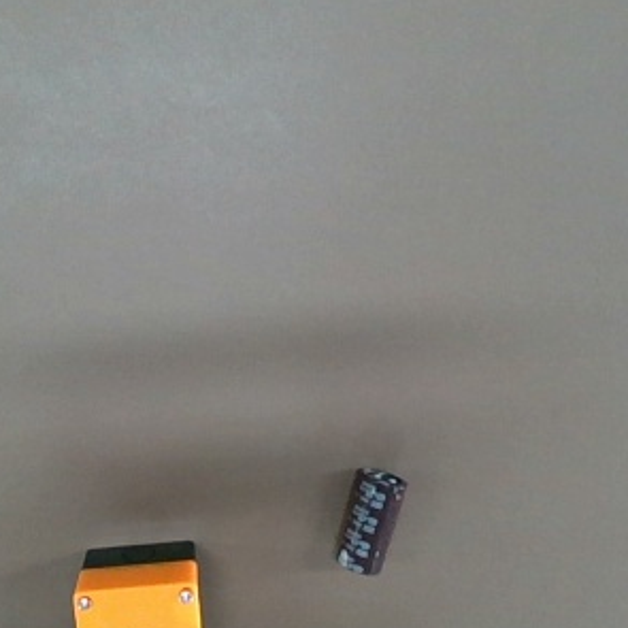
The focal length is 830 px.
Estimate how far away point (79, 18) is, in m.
0.466
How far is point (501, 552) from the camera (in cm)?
54.9
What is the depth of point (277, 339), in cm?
51.1
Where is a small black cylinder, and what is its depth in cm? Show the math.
Position in the image: (377, 492)
Edge pixels: (353, 572), (383, 472)
Span in the image = √((383 - 353)² + (572 - 472)²) = 104 px
Real span ≈ 6.7 cm
Depth = focal length · real span / span in the image = 830 · 6.7 / 104 = 53.5 cm
